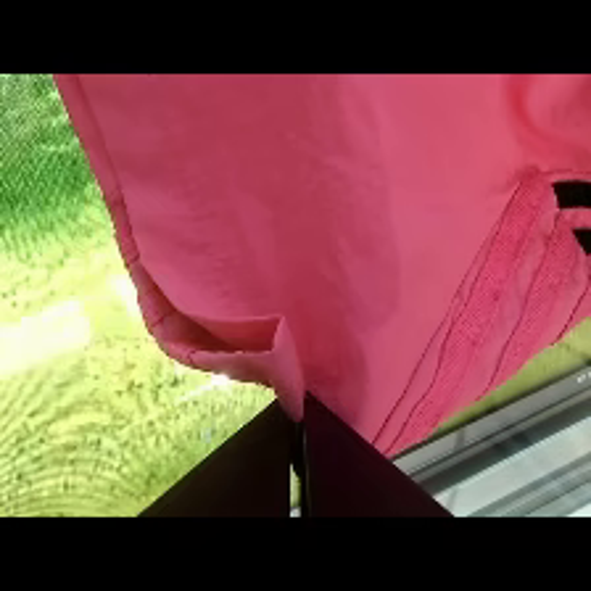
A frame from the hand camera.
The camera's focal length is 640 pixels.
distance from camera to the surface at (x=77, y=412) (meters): 0.24
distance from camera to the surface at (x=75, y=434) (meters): 0.24
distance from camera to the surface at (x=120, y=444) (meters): 0.25
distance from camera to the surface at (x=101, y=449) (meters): 0.25
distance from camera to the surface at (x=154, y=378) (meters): 0.24
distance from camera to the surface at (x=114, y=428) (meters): 0.25
